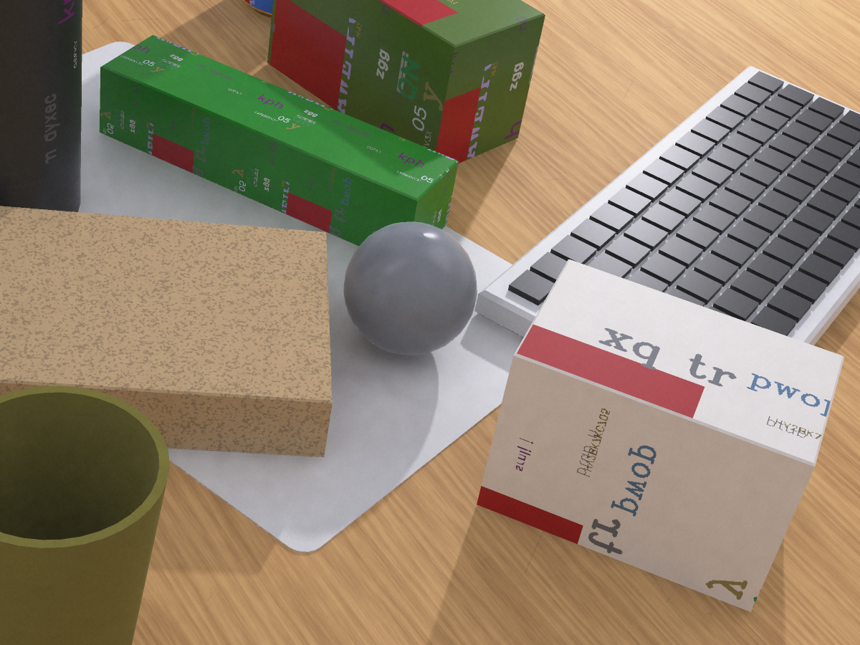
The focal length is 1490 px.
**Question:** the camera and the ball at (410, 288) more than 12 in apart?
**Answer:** Yes

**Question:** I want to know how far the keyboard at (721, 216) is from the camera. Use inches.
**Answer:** 29.0 in

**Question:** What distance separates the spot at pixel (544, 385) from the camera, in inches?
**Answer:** 21.1 in

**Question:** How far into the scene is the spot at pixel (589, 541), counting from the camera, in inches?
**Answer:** 22.4 in

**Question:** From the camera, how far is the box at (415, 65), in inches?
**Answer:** 28.9 in

